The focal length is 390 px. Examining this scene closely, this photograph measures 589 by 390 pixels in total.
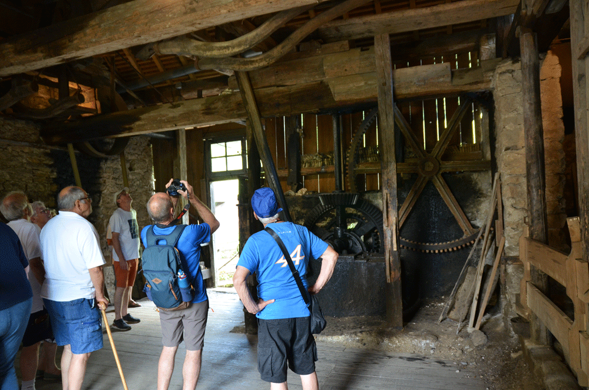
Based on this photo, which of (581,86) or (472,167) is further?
(472,167)

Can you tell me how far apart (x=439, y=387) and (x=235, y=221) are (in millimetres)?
12157

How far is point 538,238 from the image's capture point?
329 centimetres

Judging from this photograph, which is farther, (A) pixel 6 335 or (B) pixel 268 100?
(B) pixel 268 100

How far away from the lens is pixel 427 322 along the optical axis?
14.7ft

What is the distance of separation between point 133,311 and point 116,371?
2.44 meters

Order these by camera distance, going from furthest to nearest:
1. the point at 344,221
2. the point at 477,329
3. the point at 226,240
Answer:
the point at 226,240
the point at 344,221
the point at 477,329

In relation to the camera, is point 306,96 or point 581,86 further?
point 306,96

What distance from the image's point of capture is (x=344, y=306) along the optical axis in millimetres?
4863

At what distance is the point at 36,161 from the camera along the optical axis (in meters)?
6.27

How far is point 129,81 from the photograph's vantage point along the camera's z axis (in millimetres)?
7531

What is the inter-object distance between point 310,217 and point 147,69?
14.0 feet

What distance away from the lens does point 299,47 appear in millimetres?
4844

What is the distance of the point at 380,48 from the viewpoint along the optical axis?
4.27 m

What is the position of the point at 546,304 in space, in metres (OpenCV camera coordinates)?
(1.82, 0.79, 2.84)

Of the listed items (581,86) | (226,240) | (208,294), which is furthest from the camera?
(226,240)

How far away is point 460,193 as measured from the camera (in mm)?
5547

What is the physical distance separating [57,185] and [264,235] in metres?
5.63

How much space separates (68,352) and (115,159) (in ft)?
16.7

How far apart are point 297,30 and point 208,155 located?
193 inches

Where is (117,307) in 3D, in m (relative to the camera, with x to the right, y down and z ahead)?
(-2.35, 1.50, 5.24)

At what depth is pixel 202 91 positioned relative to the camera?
24.1 feet

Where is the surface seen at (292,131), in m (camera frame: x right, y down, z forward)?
(-0.04, -1.16, 7.14)
